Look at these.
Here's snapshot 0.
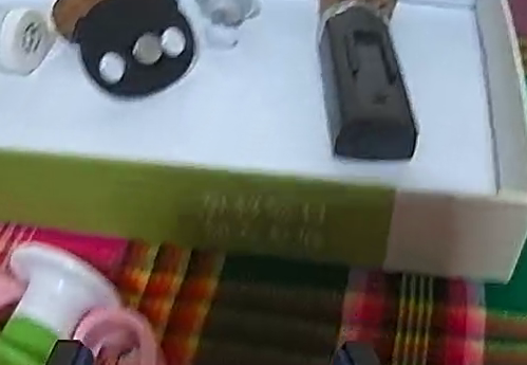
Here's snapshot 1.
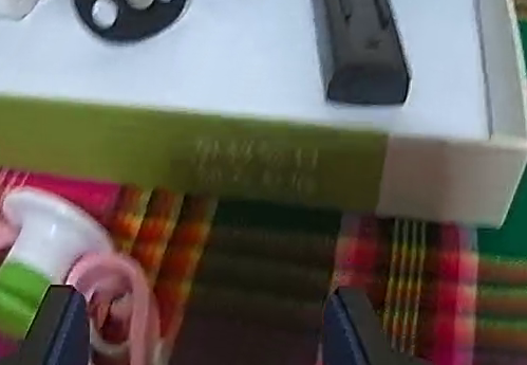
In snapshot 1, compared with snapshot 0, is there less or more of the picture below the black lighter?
More.
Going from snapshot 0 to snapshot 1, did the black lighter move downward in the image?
No.
